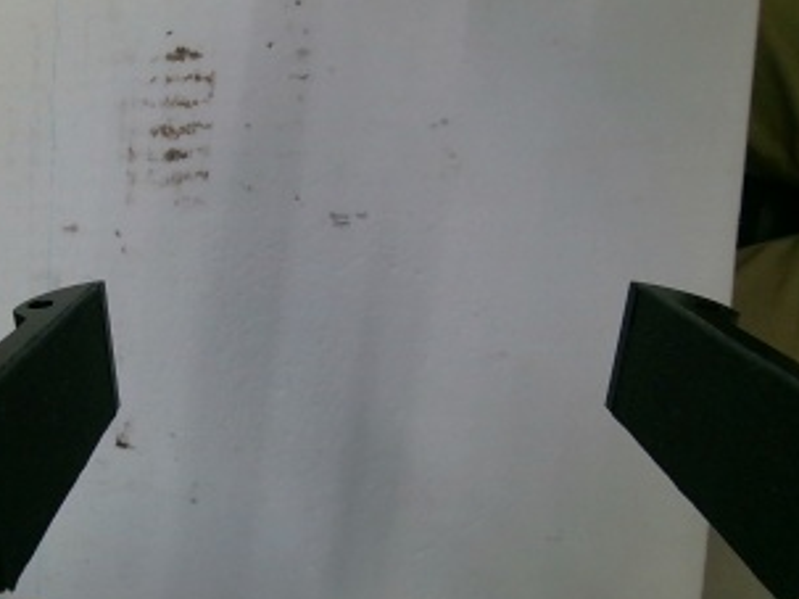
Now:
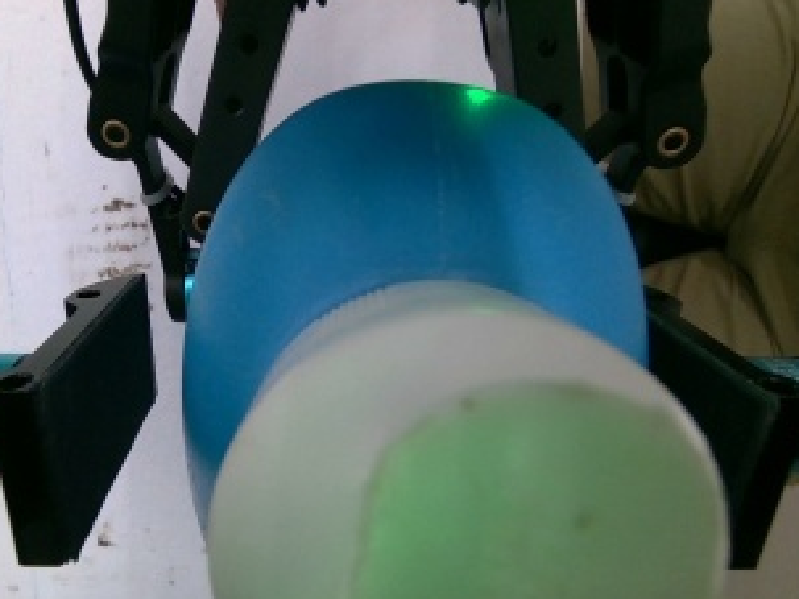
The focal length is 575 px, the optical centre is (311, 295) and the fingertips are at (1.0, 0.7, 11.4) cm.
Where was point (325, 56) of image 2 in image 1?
out of view
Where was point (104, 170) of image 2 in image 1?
[171, 13]
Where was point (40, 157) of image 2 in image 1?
out of view
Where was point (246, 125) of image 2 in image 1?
out of view
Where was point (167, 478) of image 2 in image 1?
[202, 379]
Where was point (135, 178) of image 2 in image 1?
[206, 24]
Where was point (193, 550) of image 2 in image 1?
[222, 466]
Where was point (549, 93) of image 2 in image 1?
out of view
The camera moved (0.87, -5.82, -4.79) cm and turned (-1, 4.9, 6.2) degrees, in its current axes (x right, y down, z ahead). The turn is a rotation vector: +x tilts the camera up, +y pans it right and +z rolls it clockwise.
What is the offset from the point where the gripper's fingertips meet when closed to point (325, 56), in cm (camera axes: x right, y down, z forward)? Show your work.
Same point in image 1: out of view, so can't triangulate
Depth ~ 29.0 cm
Right of the camera = (x - centre x) * depth / focal length = (325 - 311) * 29.0 / 575 = 0.7 cm
Down from the camera = (y - centre y) * depth / focal length = (56 - 295) * 29.0 / 575 = -12.1 cm
Offset = (right, down, depth) - fingertips = (0.7, -12.1, 29.0) - (1.0, 0.7, 11.4) = (-0.3, -12.8, 17.6) cm
Between the fingers? no
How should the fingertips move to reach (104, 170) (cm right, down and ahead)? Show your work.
Same point in image 1: (171, 13)
Lens distortion: small
Without the rotation = (171, 13) rotated by (1, -4.9, -6.2) degrees = (85, 13)
Disparity in y = 13 - 170 = -157 px
Pixels from centre = 13 - 295 = -282 px
Depth = (focal length * move down - pixels from centre * move ahead) / disparity = (575 * (-5.82) - (-282) * (-4.79)) / (-157) = (-3346.5 - 1350.78) / (-157) = -4697.28 / (-157) = 29.9 cm
Right of the camera ~ -10.9 cm
Down from the camera ~ -6.6 cm
Offset = (right, down, depth) - fingertips = (-10.9, -6.6, 29.9) - (1.0, 0.7, 11.4) = (-11.9, -7.3, 18.5) cm
Between the fingers? no
